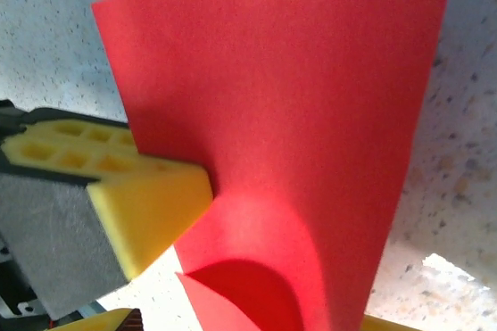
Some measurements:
Measured at the fingertips, my distance to the red paper sheet at (284, 85) is 6 cm.
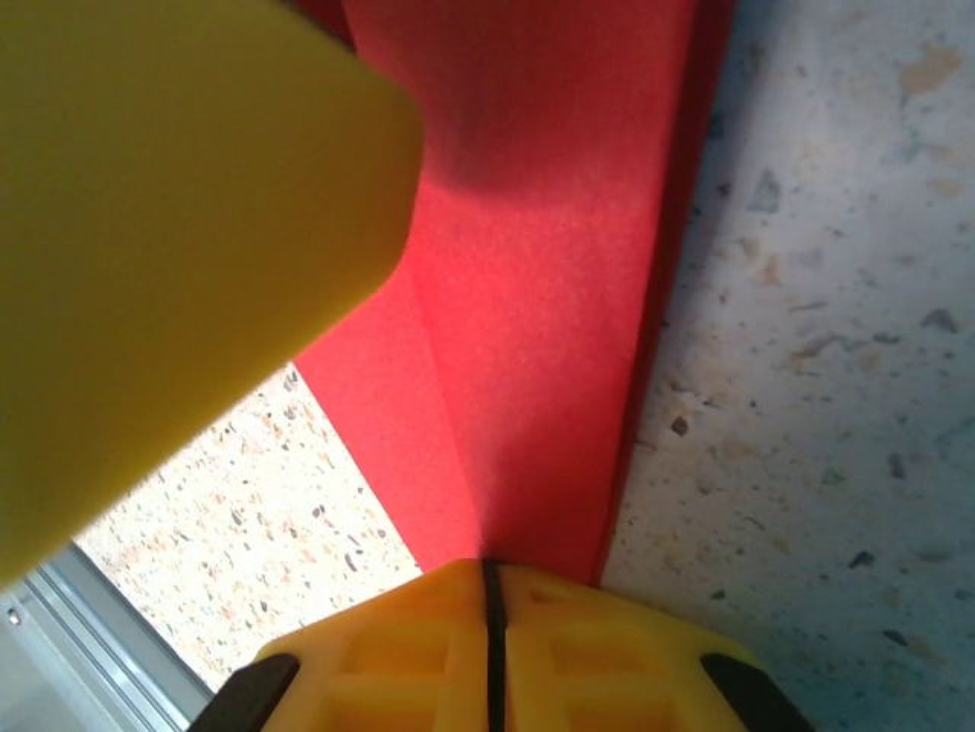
Measured at the fingertips, my distance to the red paper sheet at (476, 388) is 4 cm.
